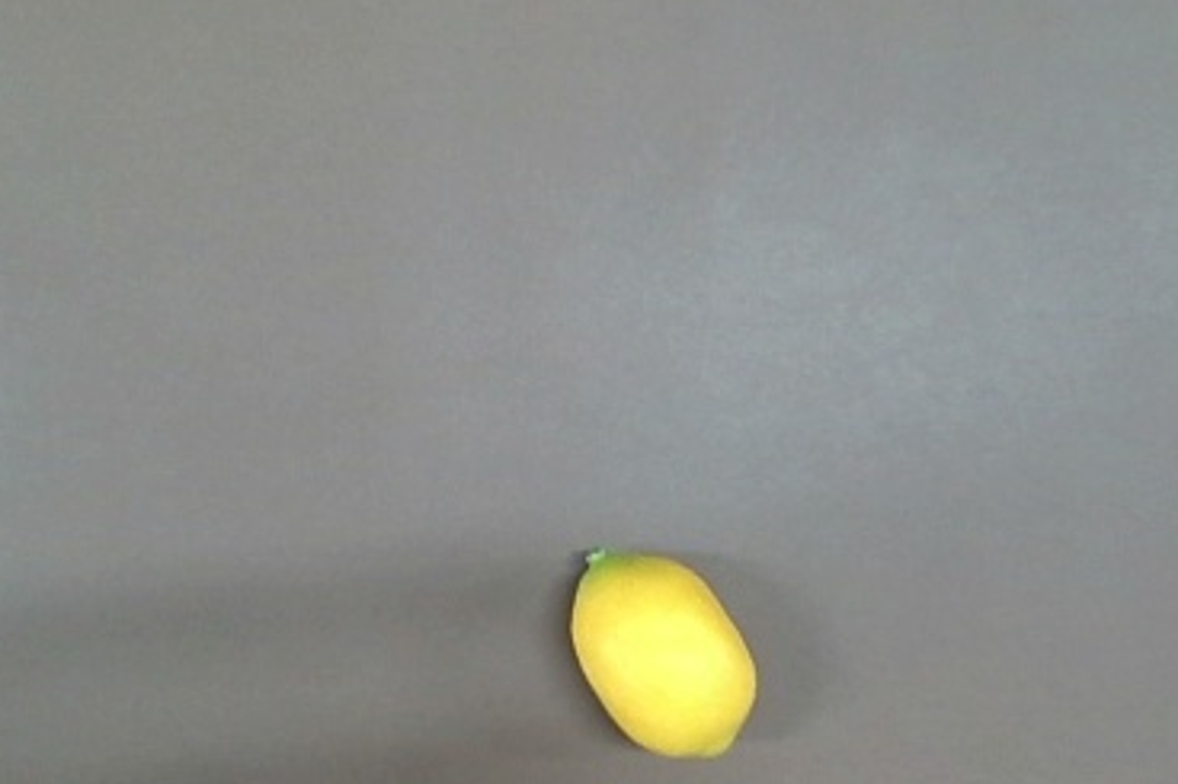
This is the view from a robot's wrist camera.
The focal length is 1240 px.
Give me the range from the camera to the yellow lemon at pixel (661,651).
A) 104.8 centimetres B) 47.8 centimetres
B) 47.8 centimetres
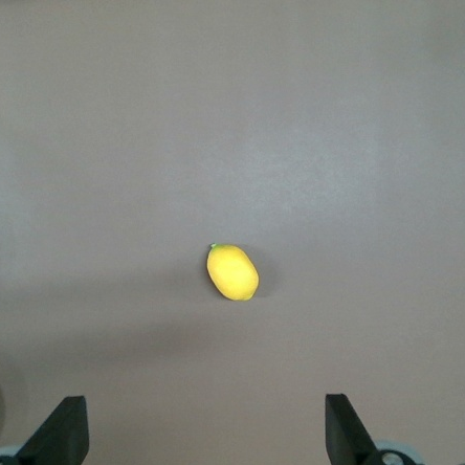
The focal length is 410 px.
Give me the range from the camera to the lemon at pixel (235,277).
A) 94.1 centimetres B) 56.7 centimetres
B) 56.7 centimetres
